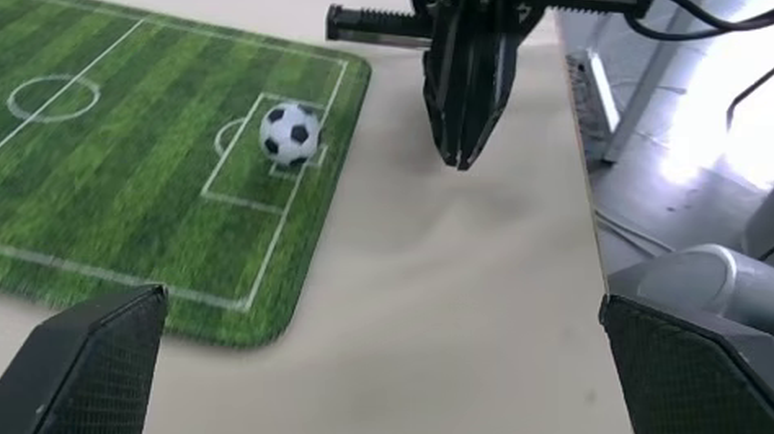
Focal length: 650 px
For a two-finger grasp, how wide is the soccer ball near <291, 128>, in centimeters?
2
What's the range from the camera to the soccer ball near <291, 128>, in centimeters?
22
